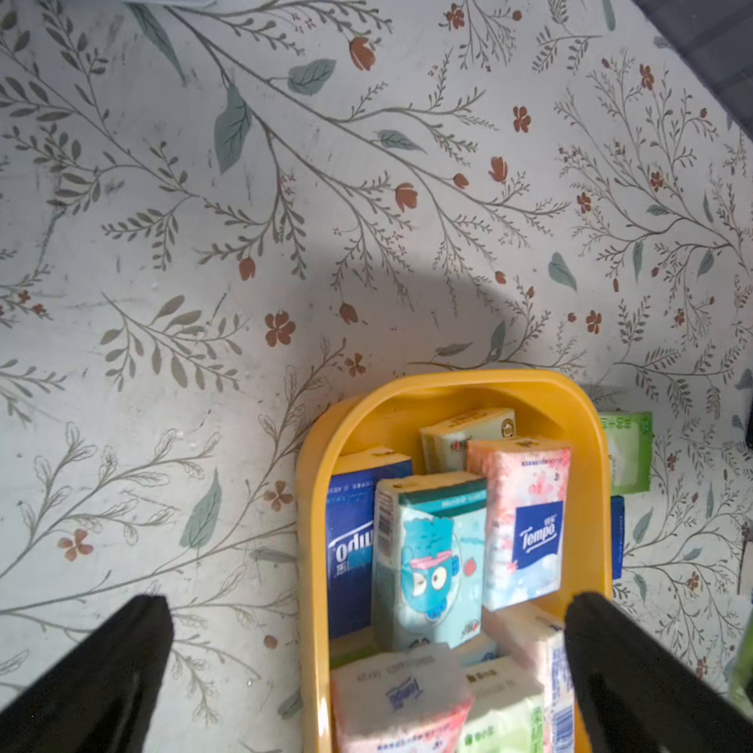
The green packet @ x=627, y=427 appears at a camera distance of 279 mm.
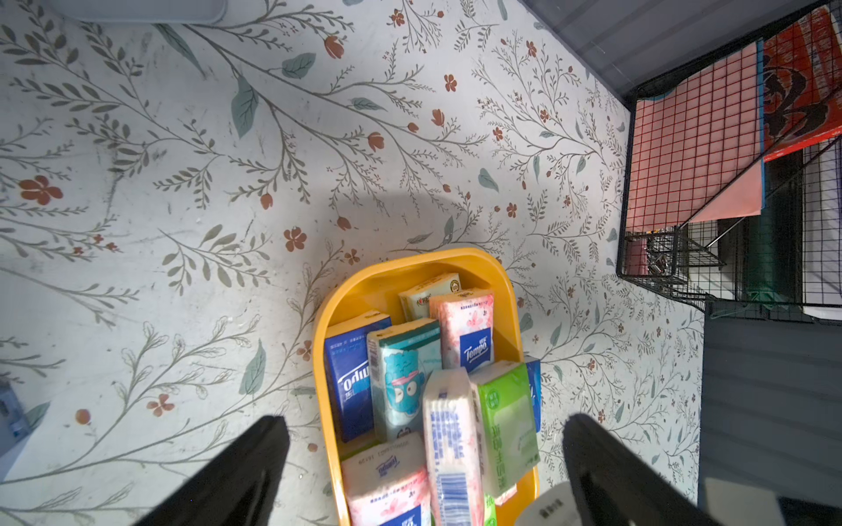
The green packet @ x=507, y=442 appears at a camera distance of 201 mm.
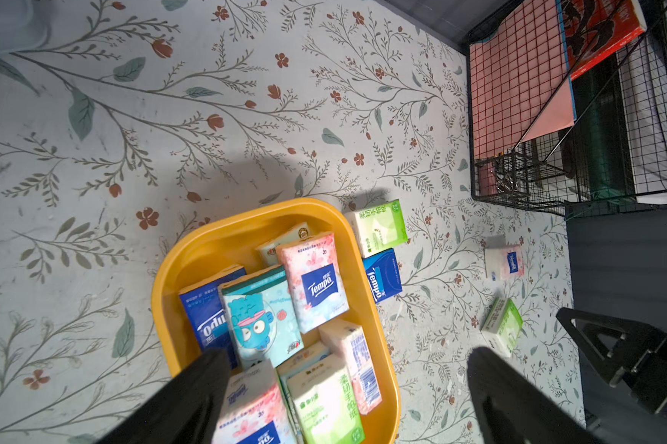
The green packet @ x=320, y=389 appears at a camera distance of 216 mm.
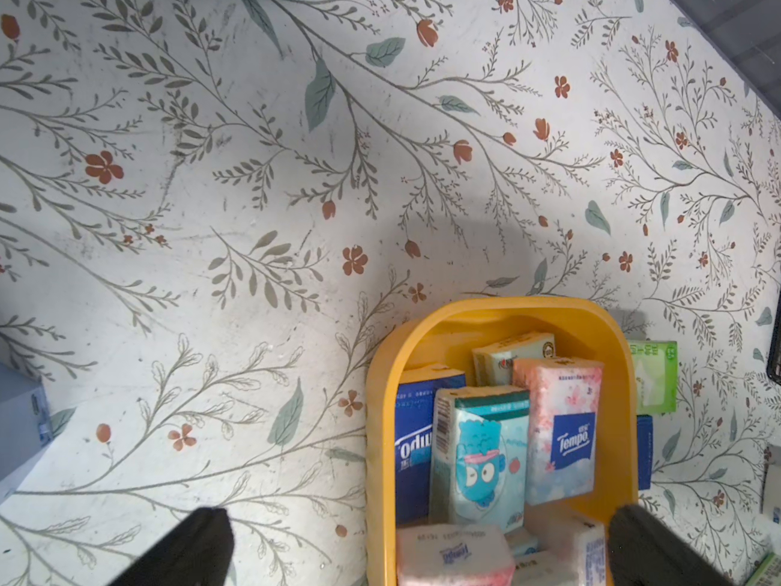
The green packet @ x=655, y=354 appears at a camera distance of 304 mm.
